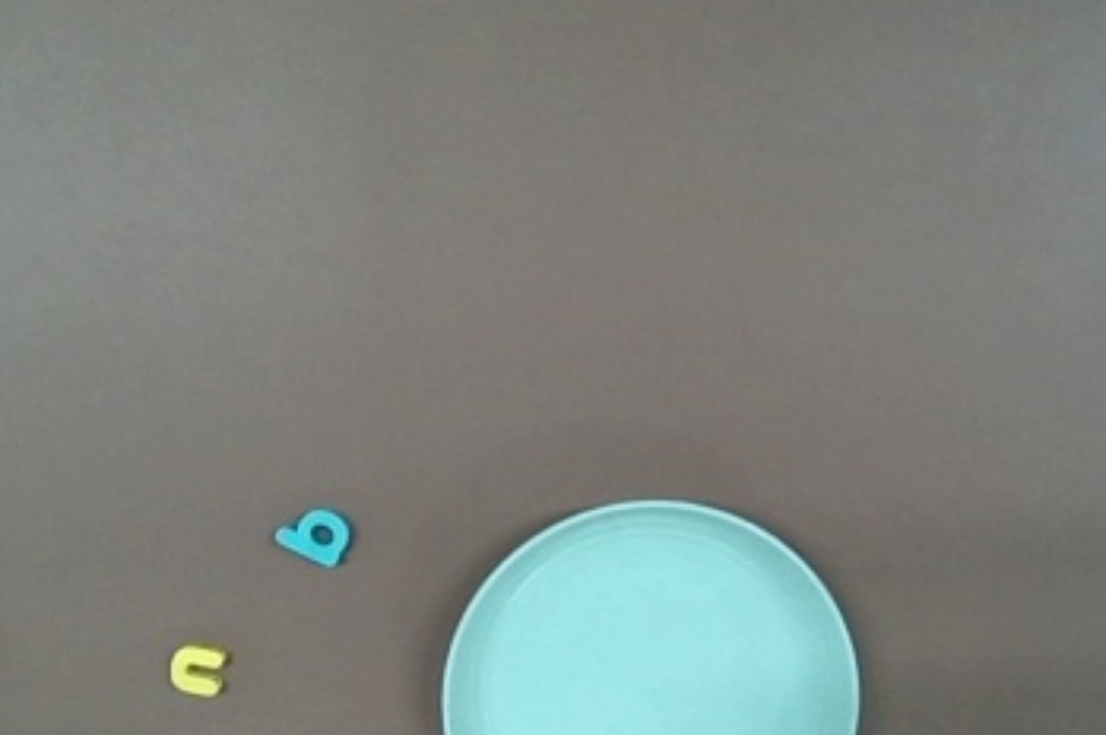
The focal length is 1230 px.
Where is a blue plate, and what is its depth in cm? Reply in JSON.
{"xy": [654, 676], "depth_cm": 60.3}
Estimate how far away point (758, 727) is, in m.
0.607
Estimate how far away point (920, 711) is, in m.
0.610
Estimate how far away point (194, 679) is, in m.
0.598
